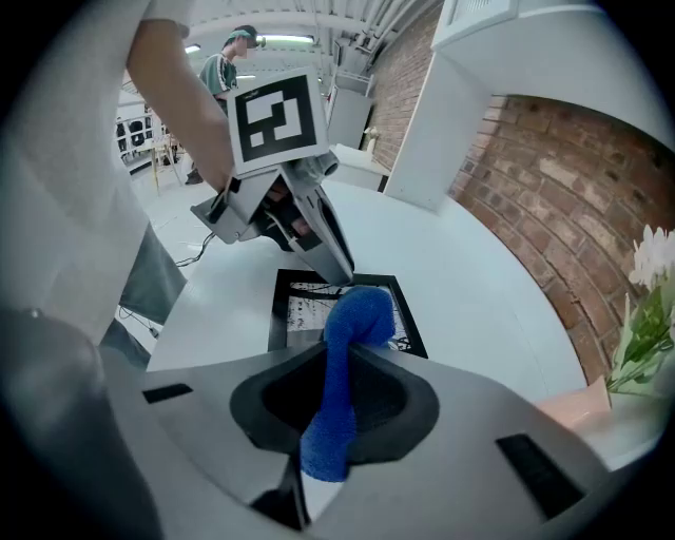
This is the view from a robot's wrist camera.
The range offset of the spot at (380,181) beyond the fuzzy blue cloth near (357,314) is 89.4 centimeters.
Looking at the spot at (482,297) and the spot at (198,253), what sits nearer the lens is the spot at (198,253).
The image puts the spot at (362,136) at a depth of 190.4 centimeters.
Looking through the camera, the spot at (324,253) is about 14.1 centimeters away.
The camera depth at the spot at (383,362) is 7.6 centimeters.
